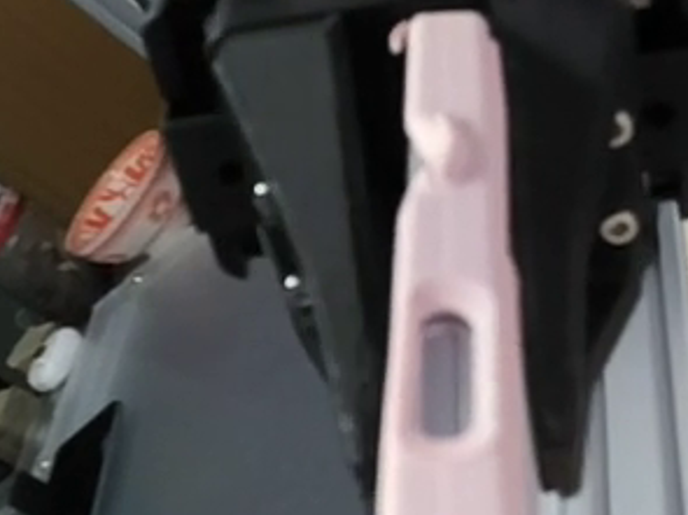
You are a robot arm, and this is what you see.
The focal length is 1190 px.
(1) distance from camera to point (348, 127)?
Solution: 17.7 cm
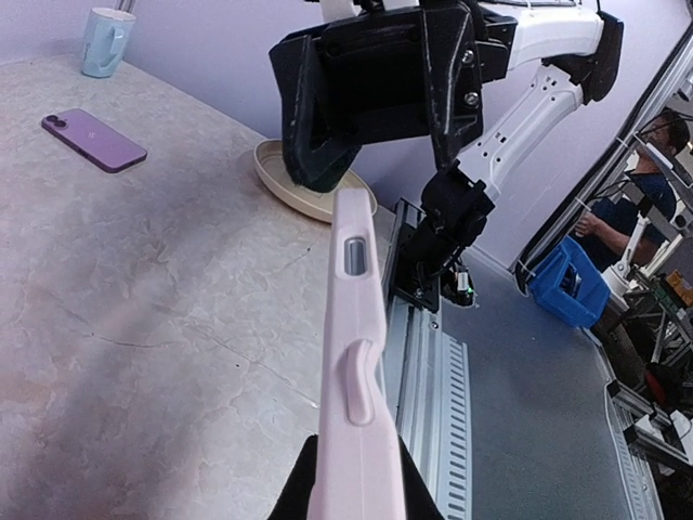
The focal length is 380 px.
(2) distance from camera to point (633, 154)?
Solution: 56.5 cm
